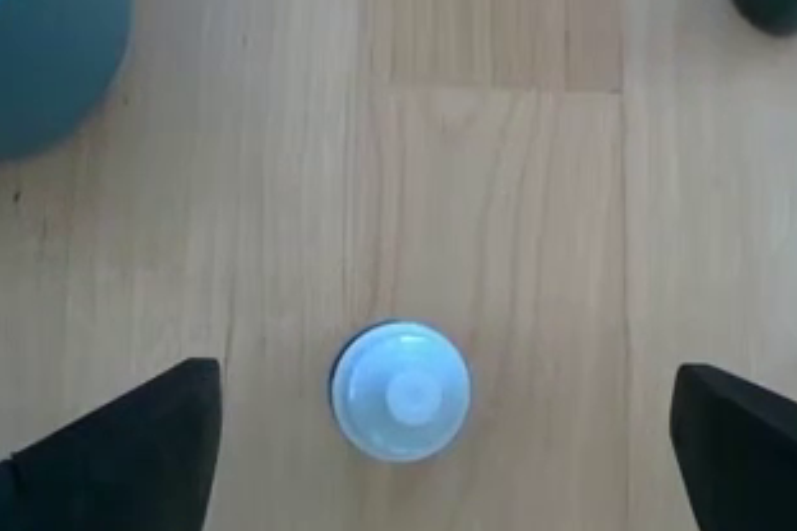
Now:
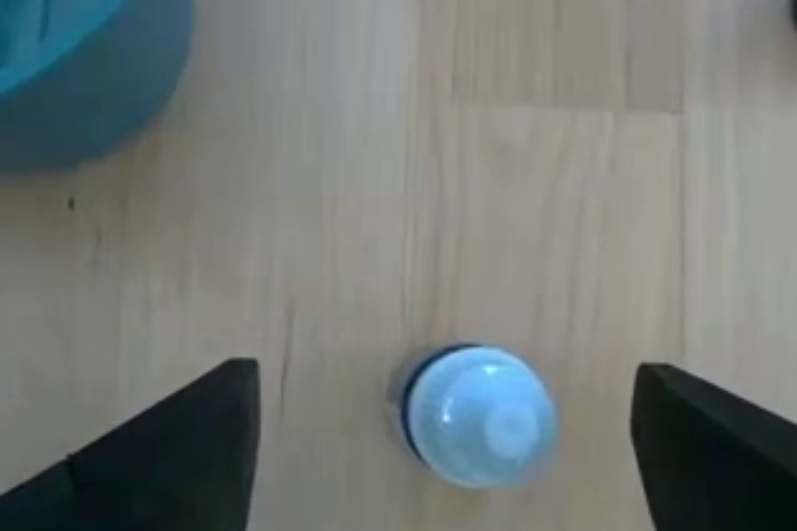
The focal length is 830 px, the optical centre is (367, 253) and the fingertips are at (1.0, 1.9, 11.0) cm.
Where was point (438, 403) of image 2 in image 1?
[350, 376]
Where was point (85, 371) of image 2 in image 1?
[31, 362]
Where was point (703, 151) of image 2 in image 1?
[644, 129]
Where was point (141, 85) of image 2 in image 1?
[77, 68]
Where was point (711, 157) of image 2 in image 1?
[652, 134]
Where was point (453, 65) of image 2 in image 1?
[392, 49]
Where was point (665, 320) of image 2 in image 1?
[608, 297]
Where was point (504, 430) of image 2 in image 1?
[406, 399]
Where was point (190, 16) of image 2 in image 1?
[127, 5]
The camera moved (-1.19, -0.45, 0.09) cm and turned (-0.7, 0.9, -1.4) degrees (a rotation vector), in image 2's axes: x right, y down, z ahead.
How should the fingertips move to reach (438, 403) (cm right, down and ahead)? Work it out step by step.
Same point in image 1: (350, 376)
Lens distortion: small
Without the rotation = (350, 376) rotated by (0.7, -0.9, 1.4) degrees = (334, 365)
Parallax in x = 334 − 438 = -104 px
Pixels from centre = 334 − 367 = -33 px
Depth = (focal length × move right − pixels from centre × move ahead) ÷ parallax = (830 × (-1.19) − (-33) × 0.09) ÷ (-104) = (-987.7 − (-2.97)) ÷ (-104) = -984.73 ÷ (-104) = 9.5 cm
Right of the camera = (x − centre x) × depth ÷ focal length = (438 − 367) × 9.5 ÷ 830 = 0.8 cm
Down from the camera = (y − centre y) × depth ÷ focal length = (403 − 253) × 9.5 ÷ 830 = 1.7 cm
Offset = (right, down, depth) − fingertips = (0.8, 1.7, 9.5) − (1.0, 1.9, 11.0) = (-0.2, -0.2, -1.5) cm
Between the fingers? yes
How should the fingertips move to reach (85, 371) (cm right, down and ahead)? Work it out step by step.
Same point in image 1: (31, 362)
Lens distortion: small
Without the rotation = (31, 362) rotated by (0.7, -0.9, 1.4) degrees = (14, 344)
Parallax in x = 14 − 85 = -71 px
Pixels from centre = 14 − 367 = -353 px
Depth = (focal length × move right − pixels from centre × move ahead) ÷ parallax = (830 × (-1.19) − (-353) × 0.09) ÷ (-71) = (-987.7 − (-31.77)) ÷ (-71) = -955.93 ÷ (-71) = 13.5 cm
Right of the camera = (x − centre x) × depth ÷ focal length = (85 − 367) × 13.5 ÷ 830 = -4.6 cm
Down from the camera = (y − centre y) × depth ÷ focal length = (371 − 253) × 13.5 ÷ 830 = 1.9 cm
Offset = (right, down, depth) − fingertips = (-4.6, 1.9, 13.5) − (1.0, 1.9, 11.0) = (-5.6, 0.0, 2.5) cm
Between the fingers? no
